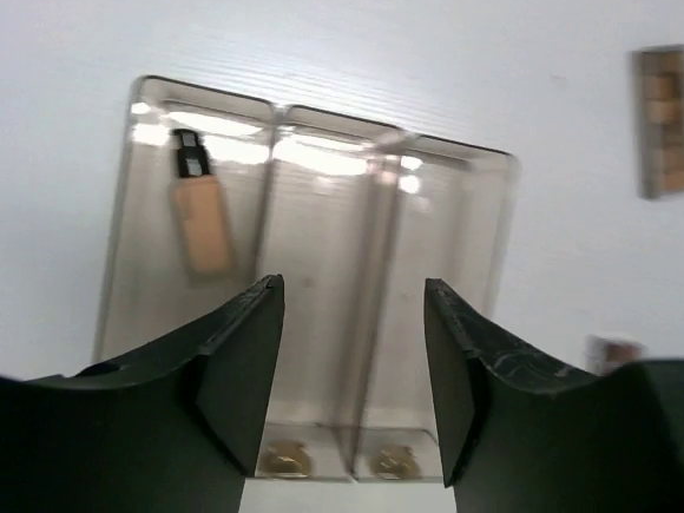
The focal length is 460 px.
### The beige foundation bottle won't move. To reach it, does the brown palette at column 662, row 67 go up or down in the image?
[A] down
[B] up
A

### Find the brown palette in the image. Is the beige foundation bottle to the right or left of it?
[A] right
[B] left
B

